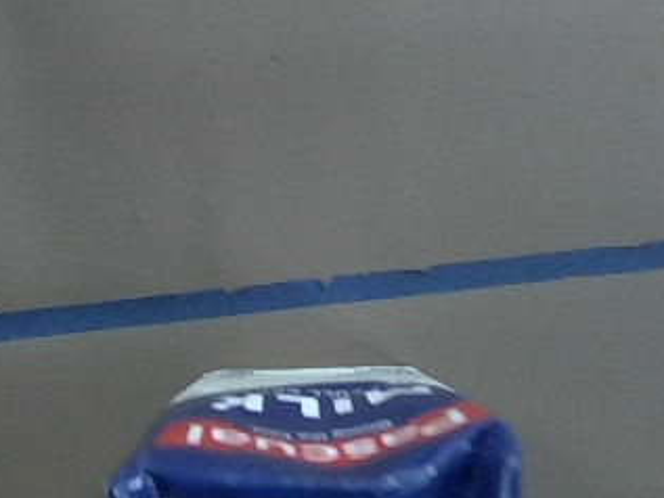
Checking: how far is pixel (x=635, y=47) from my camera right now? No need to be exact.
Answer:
13 inches
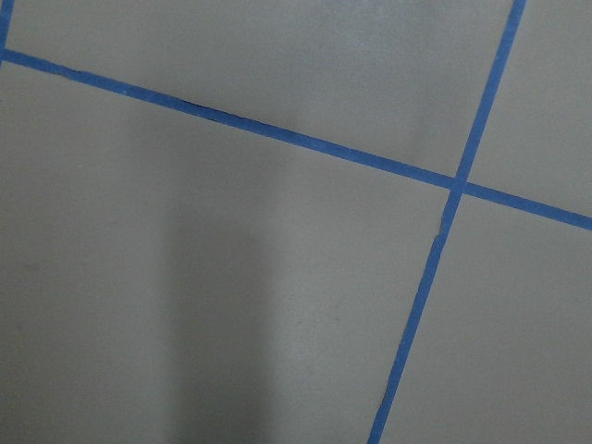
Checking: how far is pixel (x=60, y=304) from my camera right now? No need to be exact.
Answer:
15 inches
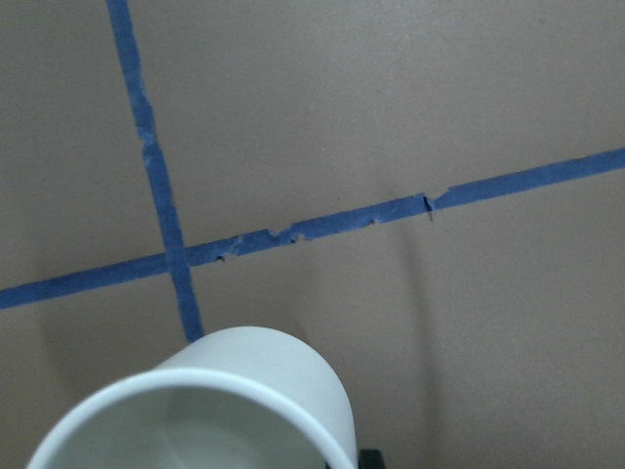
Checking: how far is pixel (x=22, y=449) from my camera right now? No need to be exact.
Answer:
9 inches
